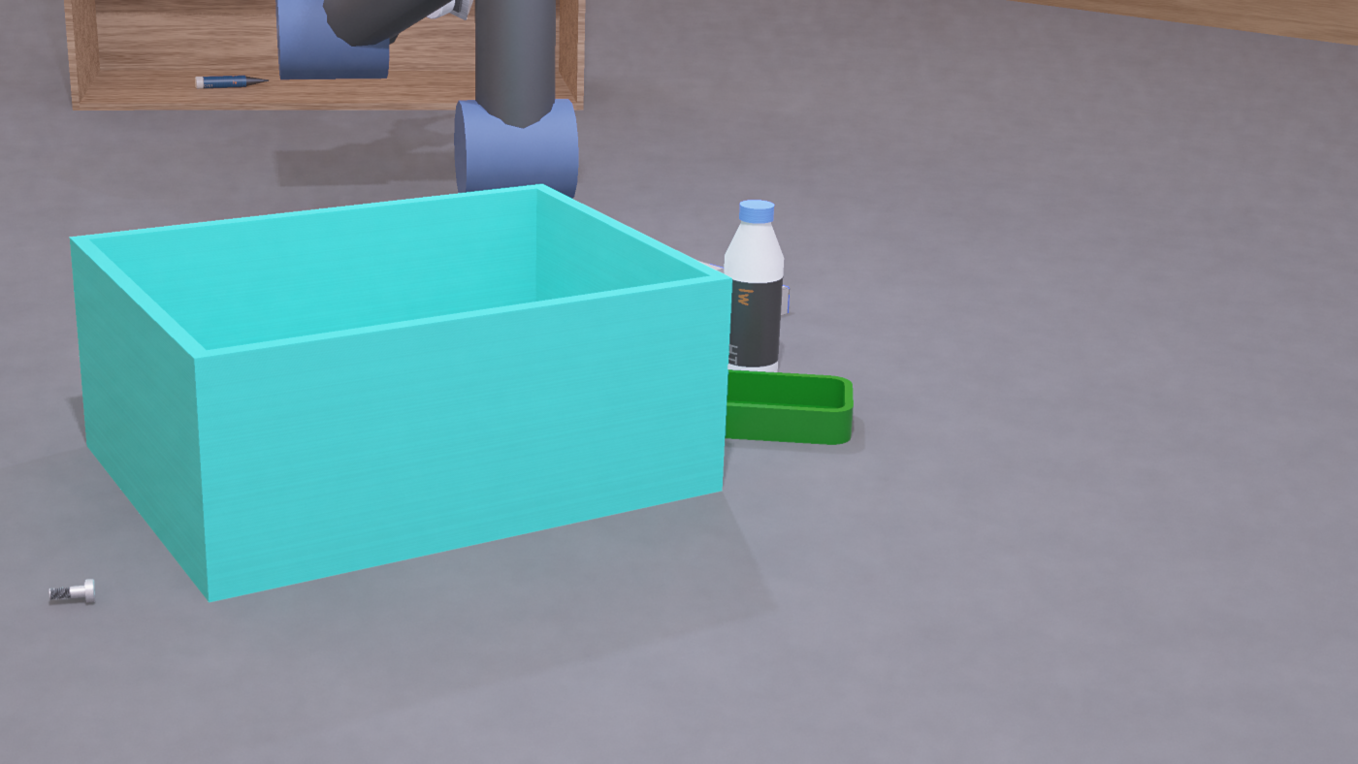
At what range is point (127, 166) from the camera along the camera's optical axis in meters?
2.276

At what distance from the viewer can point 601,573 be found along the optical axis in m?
1.267

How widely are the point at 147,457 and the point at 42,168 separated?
1.095 metres

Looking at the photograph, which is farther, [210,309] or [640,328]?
[210,309]

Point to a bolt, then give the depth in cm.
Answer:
(76, 591), 119.4 cm

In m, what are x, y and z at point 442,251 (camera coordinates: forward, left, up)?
(1.543, 0.198, 0.109)

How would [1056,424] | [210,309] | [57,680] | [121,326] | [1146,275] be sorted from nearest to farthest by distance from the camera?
1. [57,680]
2. [121,326]
3. [210,309]
4. [1056,424]
5. [1146,275]

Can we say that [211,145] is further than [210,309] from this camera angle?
Yes

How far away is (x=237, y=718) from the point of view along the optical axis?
107.3cm

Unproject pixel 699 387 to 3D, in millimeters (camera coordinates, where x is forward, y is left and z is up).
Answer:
(1364, -15, -4)

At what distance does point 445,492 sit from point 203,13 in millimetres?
1718

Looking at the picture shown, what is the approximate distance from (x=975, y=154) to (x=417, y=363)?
56.03 inches

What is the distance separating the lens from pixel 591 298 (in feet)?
4.235

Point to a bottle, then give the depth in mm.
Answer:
(755,290), 1600 mm

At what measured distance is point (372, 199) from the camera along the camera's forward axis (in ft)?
7.122

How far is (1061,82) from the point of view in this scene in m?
3.005

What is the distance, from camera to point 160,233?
4.625 feet

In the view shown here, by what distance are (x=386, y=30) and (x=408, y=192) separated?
0.960 ft

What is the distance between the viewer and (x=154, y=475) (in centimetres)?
127.7
